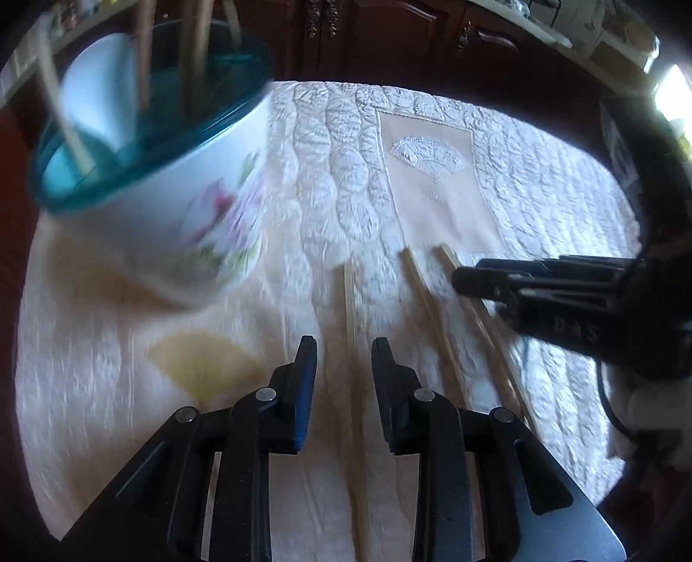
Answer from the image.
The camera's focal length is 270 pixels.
Seen from the camera, the spot at 241,255 lies at a depth of 13.4 cm.
The camera's distance to the spot at 203,164 comes out to 6.7 cm.
The spot at 230,339 and the spot at 409,392 sit about 10.6 cm from each other.
A string stretched from the spot at 203,164 to the spot at 241,255 would measure 7.1 cm.
The camera depth at the spot at 179,363 is 13.0 cm.
Out of the spot at 287,173 and the spot at 409,392, closest to the camera is the spot at 409,392.
Relative to the camera, the spot at 230,339 sits at a depth of 14.3 cm.
